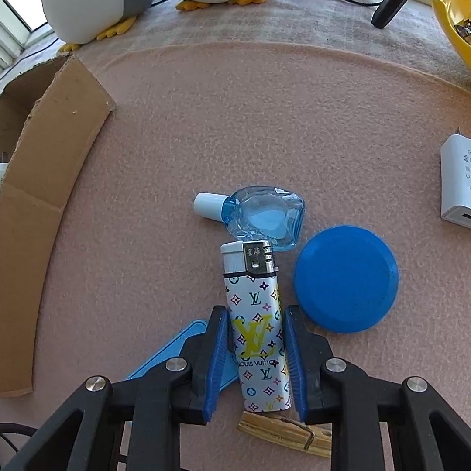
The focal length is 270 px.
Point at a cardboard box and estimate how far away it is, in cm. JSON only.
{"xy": [46, 118], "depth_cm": 11.8}
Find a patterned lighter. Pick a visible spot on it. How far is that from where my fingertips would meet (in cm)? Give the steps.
Where the fingertips would meet: pixel (257, 318), depth: about 12.9 cm
Patterned lighter: pixel (250, 268), depth: about 11.3 cm
Forward = object depth - fingertip depth = 11.3 - 12.9 = -1.6 cm
Right of the fingertips: about -0.3 cm
Down from the fingertips: about -2.6 cm
Total distance = sqrt(forward^2 + right^2 + down^2) = sqrt((-1.6)^2 + (-0.3)^2 + (-2.6)^2) = 3.1 cm
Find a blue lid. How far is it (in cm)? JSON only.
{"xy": [347, 276], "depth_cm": 11.3}
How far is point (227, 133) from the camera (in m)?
0.16
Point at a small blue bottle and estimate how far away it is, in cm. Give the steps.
Location: (257, 211)
Opposite edges: (196, 195), (301, 226)
Size in the image = sqrt((301 - 196)^2 + (226 - 195)^2) = 109 px
Actual size: about 5.5 cm
Depth = focal length * actual size / size in the image = 270 * 5.5 / 109 = 13.6 cm
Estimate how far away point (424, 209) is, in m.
0.13
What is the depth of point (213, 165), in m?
0.15
